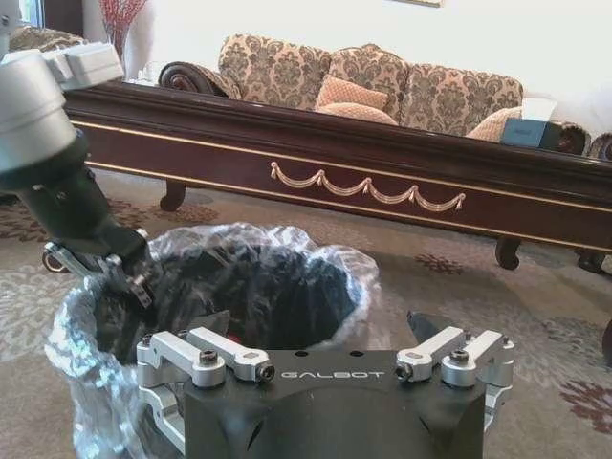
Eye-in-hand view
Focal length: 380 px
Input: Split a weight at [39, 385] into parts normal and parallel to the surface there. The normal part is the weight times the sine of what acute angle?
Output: approximately 90 degrees
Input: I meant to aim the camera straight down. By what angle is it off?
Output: approximately 73 degrees
